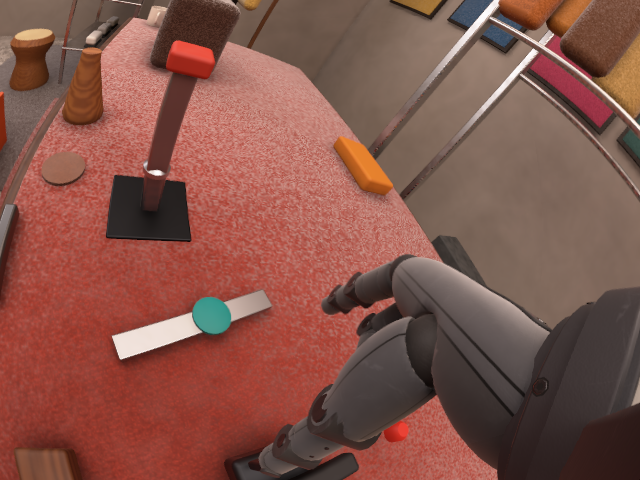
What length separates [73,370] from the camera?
194 millimetres

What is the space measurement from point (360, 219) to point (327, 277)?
24.6 cm

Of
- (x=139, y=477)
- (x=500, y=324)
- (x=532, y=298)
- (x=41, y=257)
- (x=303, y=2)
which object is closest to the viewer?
(x=500, y=324)

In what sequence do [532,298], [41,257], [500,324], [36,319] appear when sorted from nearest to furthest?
1. [500,324]
2. [36,319]
3. [41,257]
4. [532,298]

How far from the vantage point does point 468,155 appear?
1.925 metres

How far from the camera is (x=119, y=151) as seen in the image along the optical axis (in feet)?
1.326

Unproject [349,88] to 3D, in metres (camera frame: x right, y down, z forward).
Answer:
(0.344, -1.765, 2.969)

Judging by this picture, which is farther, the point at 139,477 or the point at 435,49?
the point at 435,49

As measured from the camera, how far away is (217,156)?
1.800 feet

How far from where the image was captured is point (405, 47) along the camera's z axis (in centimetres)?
234.1

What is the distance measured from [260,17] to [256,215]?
328.5 cm

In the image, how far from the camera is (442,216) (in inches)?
83.03

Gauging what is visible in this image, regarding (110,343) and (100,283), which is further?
(100,283)

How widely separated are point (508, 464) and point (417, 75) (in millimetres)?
2878

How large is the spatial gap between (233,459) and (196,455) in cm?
4.3

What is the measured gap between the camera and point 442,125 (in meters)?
2.093

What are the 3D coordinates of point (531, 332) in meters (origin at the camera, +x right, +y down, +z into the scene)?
(0.053, 0.023, 0.054)

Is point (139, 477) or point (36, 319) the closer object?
point (139, 477)

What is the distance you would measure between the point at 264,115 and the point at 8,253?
29.56 inches

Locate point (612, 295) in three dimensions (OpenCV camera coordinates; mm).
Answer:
(62, 12, 36)

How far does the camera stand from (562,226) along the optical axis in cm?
137.2

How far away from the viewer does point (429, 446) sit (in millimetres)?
368

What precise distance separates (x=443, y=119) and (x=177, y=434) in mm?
2522
